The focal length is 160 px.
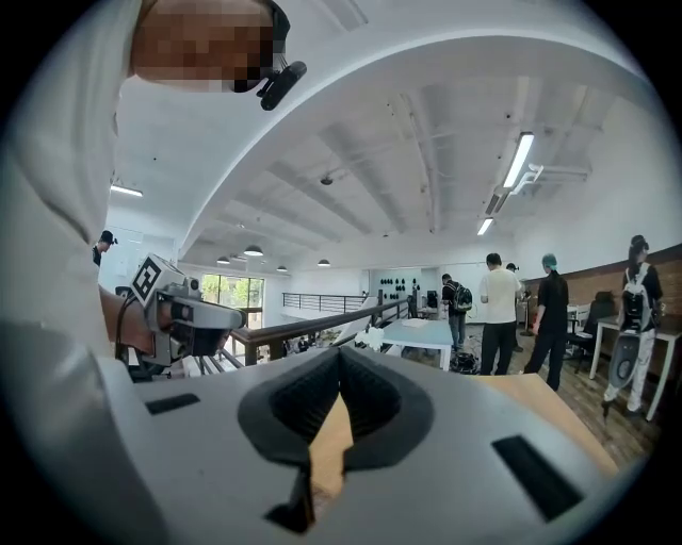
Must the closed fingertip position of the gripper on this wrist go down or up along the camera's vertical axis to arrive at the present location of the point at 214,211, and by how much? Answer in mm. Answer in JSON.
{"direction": "up", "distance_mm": 816}

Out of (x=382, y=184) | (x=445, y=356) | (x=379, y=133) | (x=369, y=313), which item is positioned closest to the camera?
(x=445, y=356)

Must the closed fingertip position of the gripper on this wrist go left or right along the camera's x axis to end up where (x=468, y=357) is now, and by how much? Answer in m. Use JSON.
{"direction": "right", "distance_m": 2.008}

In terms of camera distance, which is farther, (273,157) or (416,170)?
(416,170)

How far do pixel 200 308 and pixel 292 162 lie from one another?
11.738 feet

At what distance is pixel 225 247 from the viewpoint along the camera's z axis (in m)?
6.294

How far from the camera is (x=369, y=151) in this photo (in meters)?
2.508

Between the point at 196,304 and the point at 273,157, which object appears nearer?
the point at 196,304

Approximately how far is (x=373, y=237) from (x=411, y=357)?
4863mm

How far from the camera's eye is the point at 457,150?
6.404 feet

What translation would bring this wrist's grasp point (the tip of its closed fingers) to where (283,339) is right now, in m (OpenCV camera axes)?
(-0.295, 0.313, 0.694)

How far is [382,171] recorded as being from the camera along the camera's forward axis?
3.005m

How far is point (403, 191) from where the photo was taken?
355.9 cm

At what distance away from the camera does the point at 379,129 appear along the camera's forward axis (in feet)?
6.549

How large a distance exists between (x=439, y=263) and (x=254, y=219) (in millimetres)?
6789

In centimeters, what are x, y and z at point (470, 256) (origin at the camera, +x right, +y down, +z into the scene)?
(449.1, -51.8, 466.7)

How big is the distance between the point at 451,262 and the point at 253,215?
7005mm

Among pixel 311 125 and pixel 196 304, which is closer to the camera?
pixel 196 304

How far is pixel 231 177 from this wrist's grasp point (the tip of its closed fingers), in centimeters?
163.4

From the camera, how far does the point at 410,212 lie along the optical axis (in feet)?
14.816

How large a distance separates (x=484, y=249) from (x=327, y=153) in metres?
5.606

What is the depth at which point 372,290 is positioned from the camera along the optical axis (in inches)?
250.98

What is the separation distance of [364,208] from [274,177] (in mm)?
2700

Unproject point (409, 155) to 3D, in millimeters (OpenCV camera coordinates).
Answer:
(1258, -2093, 2426)

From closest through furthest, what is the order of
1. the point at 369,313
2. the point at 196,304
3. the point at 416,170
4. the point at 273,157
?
the point at 196,304 < the point at 273,157 < the point at 369,313 < the point at 416,170

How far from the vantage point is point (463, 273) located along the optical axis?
479.0 cm

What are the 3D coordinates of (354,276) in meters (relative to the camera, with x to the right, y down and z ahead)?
(0.569, 0.217, 6.554)
